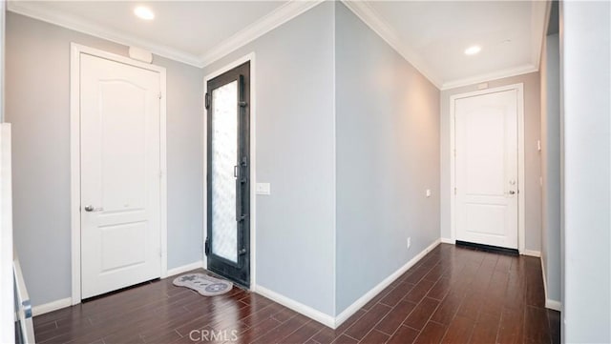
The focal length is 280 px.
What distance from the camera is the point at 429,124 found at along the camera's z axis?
429cm

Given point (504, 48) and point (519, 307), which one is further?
point (504, 48)

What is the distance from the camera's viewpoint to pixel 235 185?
3182 millimetres

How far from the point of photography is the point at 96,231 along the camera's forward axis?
2848 mm

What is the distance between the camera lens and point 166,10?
2.56 metres

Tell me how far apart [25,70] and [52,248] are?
1606mm

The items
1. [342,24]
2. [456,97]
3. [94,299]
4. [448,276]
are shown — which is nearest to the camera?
[342,24]

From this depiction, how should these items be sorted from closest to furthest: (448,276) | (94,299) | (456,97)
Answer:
(94,299), (448,276), (456,97)

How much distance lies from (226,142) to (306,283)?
6.09ft

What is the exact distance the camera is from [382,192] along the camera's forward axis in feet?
9.80

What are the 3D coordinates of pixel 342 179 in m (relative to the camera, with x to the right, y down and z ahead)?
(0.31, 0.06, 2.34)

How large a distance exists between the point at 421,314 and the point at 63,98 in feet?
12.7

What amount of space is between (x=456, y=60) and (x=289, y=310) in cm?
377

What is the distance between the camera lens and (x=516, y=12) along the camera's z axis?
8.65 ft

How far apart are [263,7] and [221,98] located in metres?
1.26

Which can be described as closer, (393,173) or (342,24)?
(342,24)

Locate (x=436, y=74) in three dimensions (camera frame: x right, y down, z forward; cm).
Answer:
(203, -151, 431)

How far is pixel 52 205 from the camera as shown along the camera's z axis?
2.58 metres

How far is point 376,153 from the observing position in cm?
288

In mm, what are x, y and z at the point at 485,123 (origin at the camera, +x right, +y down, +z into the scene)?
(2852, -772, 4414)

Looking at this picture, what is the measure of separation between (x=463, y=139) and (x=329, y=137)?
334 cm

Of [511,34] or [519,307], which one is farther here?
[511,34]

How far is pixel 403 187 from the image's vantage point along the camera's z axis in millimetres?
3463
